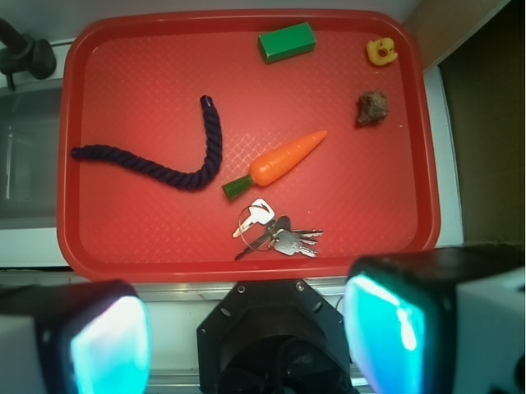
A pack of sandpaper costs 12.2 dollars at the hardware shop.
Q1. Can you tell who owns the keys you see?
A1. No, I can't tell from the photo who owns them.

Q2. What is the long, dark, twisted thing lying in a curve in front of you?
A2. A piece of dark rope

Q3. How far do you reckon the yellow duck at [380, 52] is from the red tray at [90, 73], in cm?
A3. 34.2 centimetres

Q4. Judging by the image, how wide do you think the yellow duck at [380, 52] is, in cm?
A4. 3.0 centimetres

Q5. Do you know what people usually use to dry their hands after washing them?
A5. A towel

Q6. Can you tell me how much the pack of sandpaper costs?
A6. 12.2 dollars

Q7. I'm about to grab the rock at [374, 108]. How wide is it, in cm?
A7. 3.2 centimetres

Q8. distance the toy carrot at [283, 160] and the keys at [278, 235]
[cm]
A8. 8.0 centimetres

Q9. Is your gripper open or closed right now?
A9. My gripper is open.

